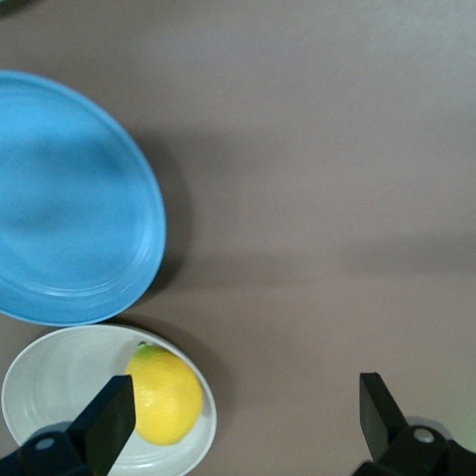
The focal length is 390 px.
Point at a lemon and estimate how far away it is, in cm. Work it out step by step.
Position in the image: (164, 396)
Endpoints: (158, 346), (175, 443)
Size in the image = sqrt((175 - 158)**2 + (443 - 346)**2) = 98 px
True size ~ 8.4 cm
Distance = focal length * true size / size in the image = 390 * 8.4 / 98 = 33.4 cm
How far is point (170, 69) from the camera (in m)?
0.259
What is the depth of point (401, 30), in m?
0.245
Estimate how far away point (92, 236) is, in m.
0.299
